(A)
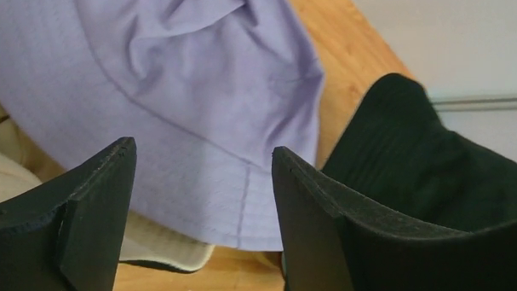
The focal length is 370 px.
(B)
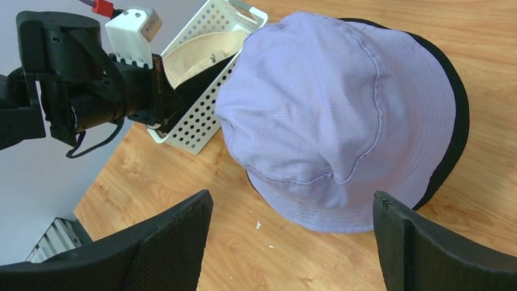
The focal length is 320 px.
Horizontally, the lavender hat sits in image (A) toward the left.
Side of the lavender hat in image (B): right.
